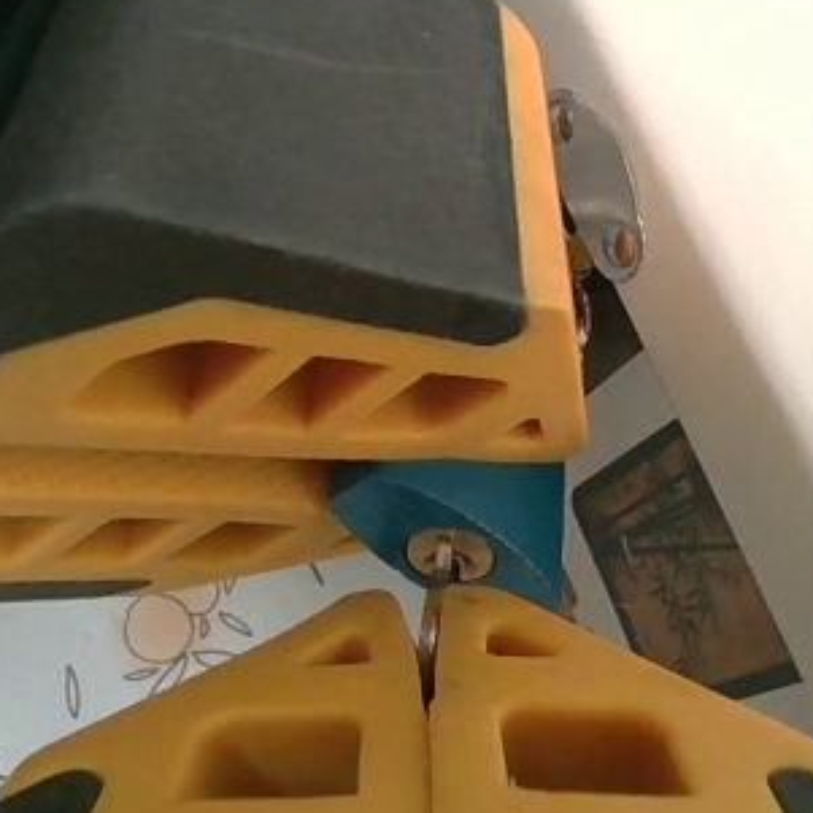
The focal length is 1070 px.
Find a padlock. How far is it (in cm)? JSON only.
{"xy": [490, 506], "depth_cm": 9.6}
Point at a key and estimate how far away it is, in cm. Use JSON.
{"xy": [438, 568], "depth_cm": 9.9}
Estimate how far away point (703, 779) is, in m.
0.063
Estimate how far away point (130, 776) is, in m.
0.064
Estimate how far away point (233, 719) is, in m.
0.072
